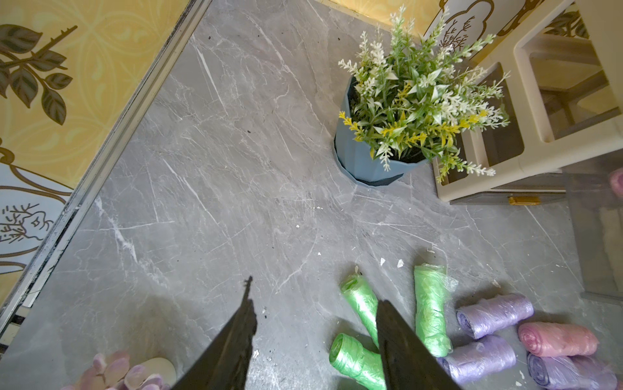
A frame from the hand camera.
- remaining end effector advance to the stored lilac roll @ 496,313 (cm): 13.7
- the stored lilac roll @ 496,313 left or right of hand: right
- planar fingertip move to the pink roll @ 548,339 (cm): right by 33.3 / down by 22.9
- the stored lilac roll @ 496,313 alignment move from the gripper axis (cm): right by 25.9 / down by 19.7
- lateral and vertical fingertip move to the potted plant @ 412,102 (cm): right by 9.9 / up by 6.2
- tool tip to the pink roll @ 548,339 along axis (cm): 12.3
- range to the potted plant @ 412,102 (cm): 21.8
